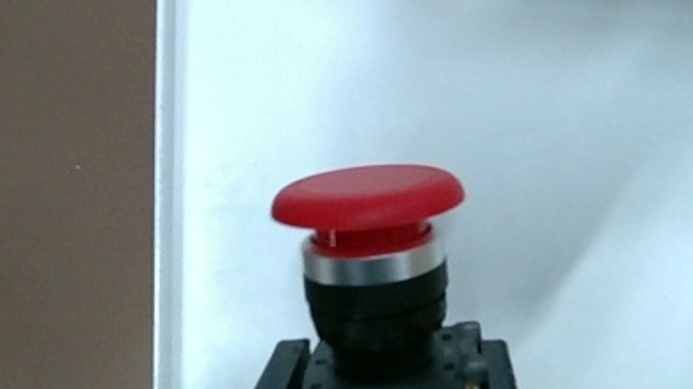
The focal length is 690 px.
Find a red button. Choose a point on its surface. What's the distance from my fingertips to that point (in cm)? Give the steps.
Where the fingertips would meet: at (390, 375), depth ≈ 16.4 cm
Red button: at (374, 210), depth ≈ 13.6 cm
Forward = object depth - fingertip depth = 13.6 - 16.4 = -2.8 cm
Right of the fingertips ≈ -0.1 cm
Down from the fingertips ≈ -4.3 cm
Straight-line distance = sqrt(forward^2 + right^2 + down^2) = sqrt((-2.8)^2 + (-0.1)^2 + (-4.3)^2) = 5.1 cm
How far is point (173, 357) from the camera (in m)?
0.174
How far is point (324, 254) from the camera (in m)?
0.137
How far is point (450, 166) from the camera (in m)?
0.159
